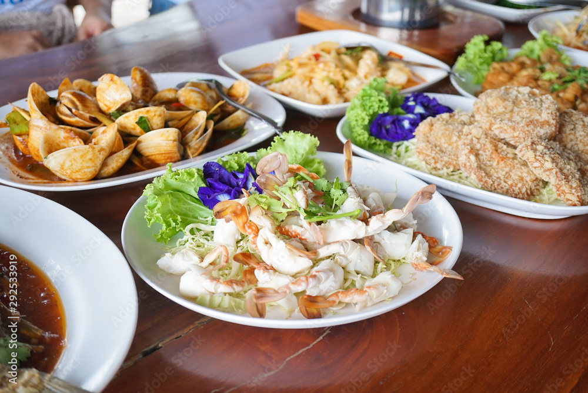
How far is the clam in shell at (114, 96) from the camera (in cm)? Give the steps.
Edges: (100, 77), (120, 107)
Actual size ~ 3.7 cm
Size in pixels = sqrt((120 - 100)**2 + (107 - 77)**2) = 36 px
Focal length ~ 640 px
Depth = focal length * actual size / size in pixels = 640 * 3.7 / 36 = 65.8 cm
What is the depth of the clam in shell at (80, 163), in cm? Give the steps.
Edges: (43, 163), (108, 154)
Actual size ~ 6.0 cm
Size in pixels = sqrt((108 - 43)**2 + (163 - 154)**2) = 66 px
Depth = focal length * actual size / size in pixels = 640 * 6.0 / 66 = 58.2 cm
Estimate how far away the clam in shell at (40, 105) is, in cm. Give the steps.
Edges: (33, 82), (57, 123)
Actual size ~ 4.9 cm
Size in pixels = sqrt((57 - 33)**2 + (123 - 82)**2) = 48 px
Depth = focal length * actual size / size in pixels = 640 * 4.9 / 48 = 65.3 cm
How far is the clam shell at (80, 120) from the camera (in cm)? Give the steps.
Edges: (56, 104), (101, 123)
Actual size ~ 4.9 cm
Size in pixels = sqrt((101 - 56)**2 + (123 - 104)**2) = 49 px
Depth = focal length * actual size / size in pixels = 640 * 4.9 / 49 = 64.0 cm
